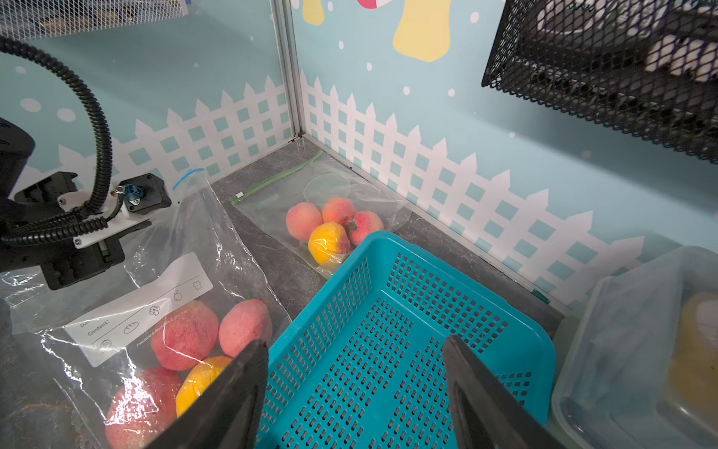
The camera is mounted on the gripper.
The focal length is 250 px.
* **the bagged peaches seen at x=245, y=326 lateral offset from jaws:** left 15.1cm
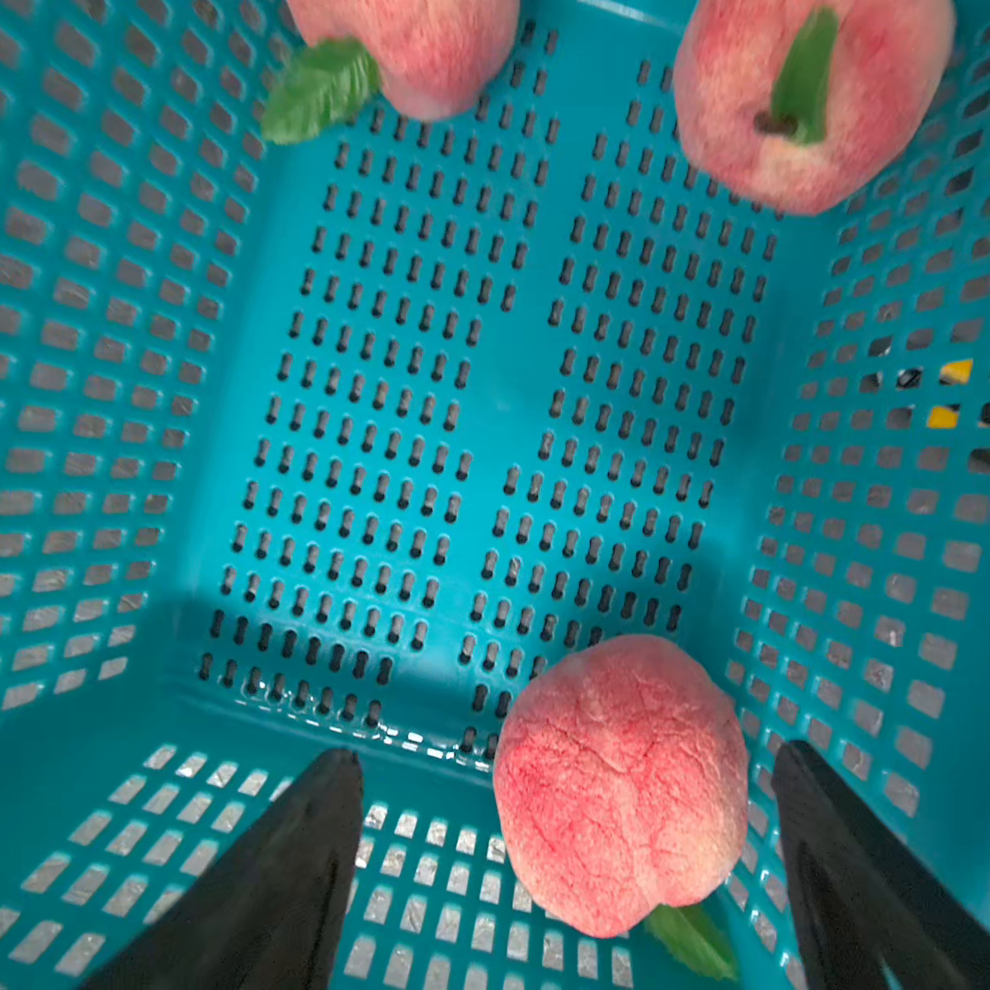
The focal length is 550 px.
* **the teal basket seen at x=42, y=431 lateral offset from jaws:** left 14.1cm
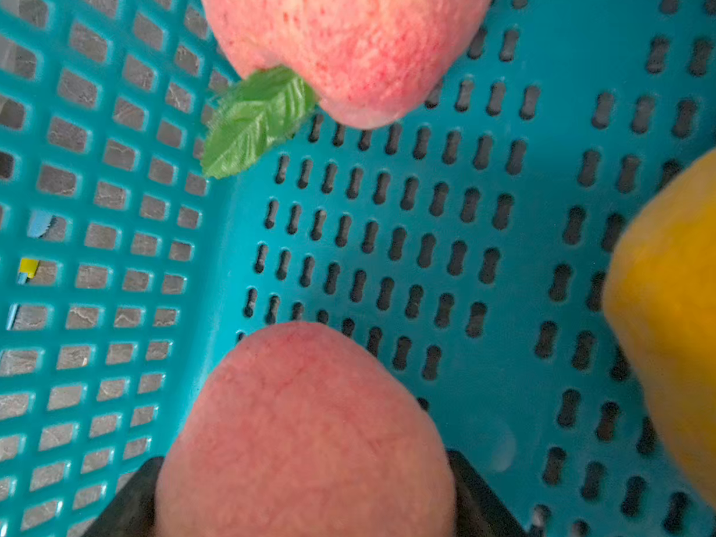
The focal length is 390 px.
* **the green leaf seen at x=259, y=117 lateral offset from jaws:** left 1.4cm
